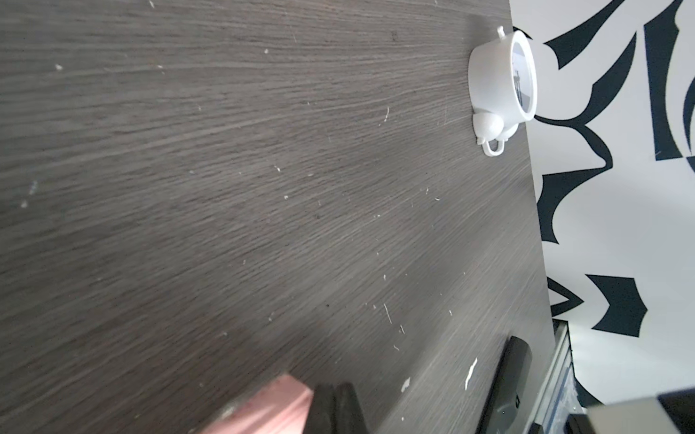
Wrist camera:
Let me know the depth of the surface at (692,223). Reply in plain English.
Somewhere near 44.0 centimeters.

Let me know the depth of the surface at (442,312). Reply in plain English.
Somewhere near 28.1 centimeters.

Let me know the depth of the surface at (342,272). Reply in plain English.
Somewhere near 19.7 centimeters.

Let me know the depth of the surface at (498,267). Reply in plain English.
Somewhere near 37.7 centimeters.

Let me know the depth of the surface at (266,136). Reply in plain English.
Somewhere near 16.3 centimeters.

